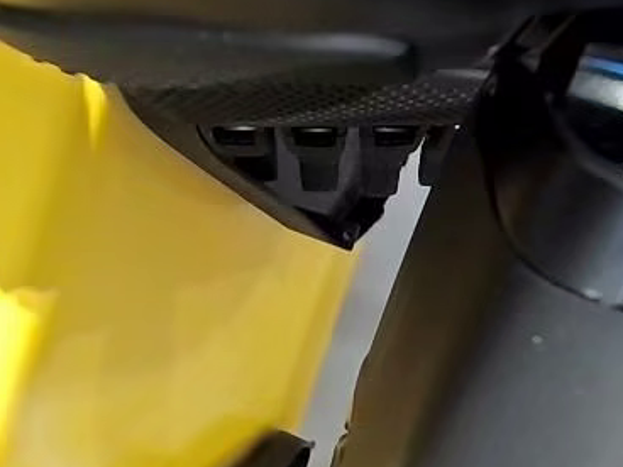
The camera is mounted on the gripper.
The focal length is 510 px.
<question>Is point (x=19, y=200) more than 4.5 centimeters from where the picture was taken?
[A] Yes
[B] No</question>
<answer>A</answer>
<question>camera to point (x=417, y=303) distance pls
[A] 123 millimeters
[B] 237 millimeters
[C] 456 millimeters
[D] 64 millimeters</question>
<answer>D</answer>
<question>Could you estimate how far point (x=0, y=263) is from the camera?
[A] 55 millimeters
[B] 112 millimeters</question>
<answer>B</answer>
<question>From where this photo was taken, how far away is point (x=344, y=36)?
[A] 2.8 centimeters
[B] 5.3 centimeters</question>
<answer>B</answer>
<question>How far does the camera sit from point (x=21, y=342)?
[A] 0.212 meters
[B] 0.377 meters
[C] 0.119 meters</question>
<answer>C</answer>
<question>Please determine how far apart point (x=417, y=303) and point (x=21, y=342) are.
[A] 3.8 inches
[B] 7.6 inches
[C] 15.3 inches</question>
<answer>A</answer>
